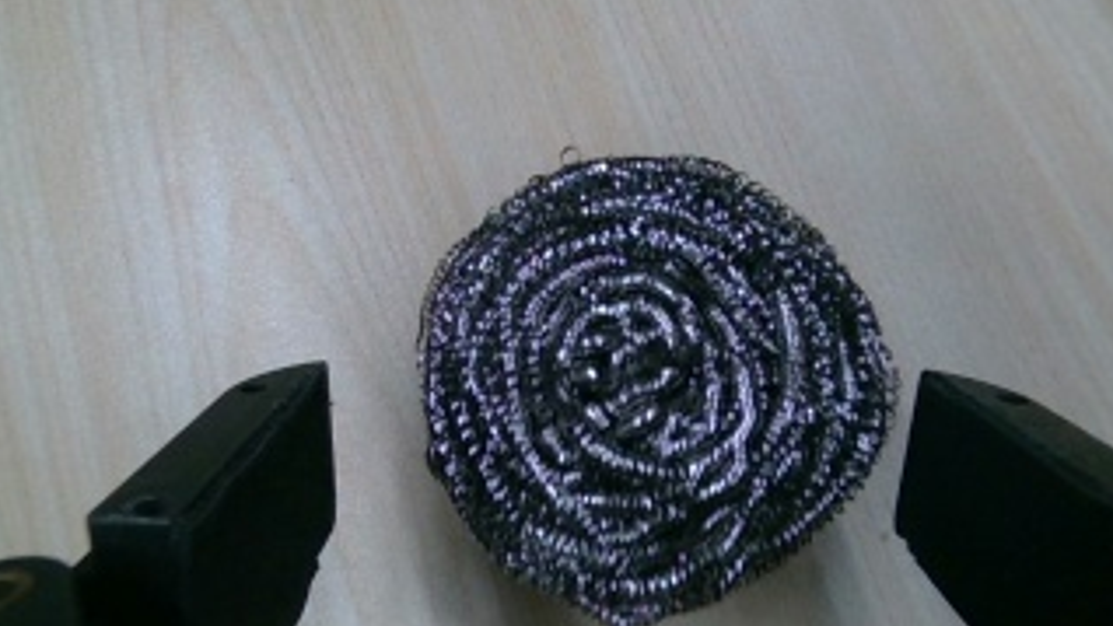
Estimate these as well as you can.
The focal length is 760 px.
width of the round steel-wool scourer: 55 mm
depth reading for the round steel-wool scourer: 87 mm
